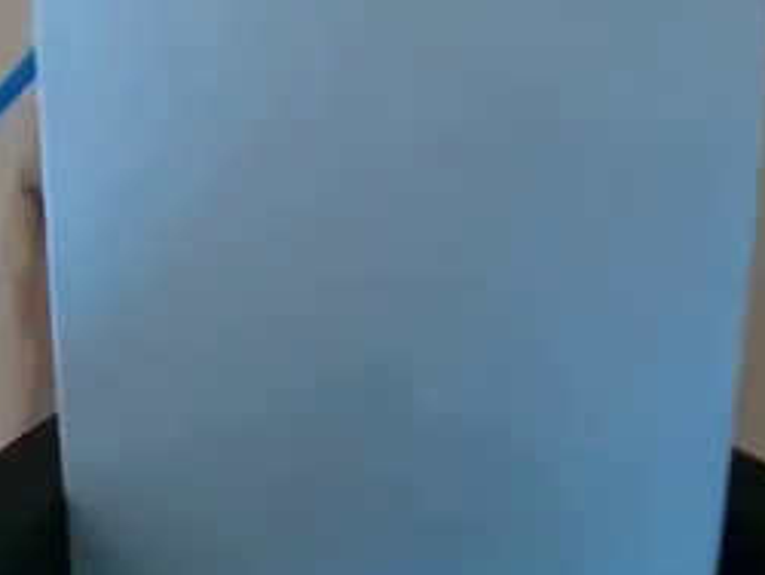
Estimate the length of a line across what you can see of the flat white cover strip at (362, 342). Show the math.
True size ~ 4.9 cm
Edges: (56, 342), (738, 342)
Size in pixels = 738 - 56 = 682 px
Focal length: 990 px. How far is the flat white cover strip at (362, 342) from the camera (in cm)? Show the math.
Depth = focal length * true size / size in pixels = 990 * 4.9 / 682 = 7.1 cm
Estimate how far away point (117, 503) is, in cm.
7.6
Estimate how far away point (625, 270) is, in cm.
6.9
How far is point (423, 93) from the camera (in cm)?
6.8
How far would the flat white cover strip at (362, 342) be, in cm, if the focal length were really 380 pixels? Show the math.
Depth = focal length * true size / size in pixels = 380 * 4.9 / 682 = 2.7 cm
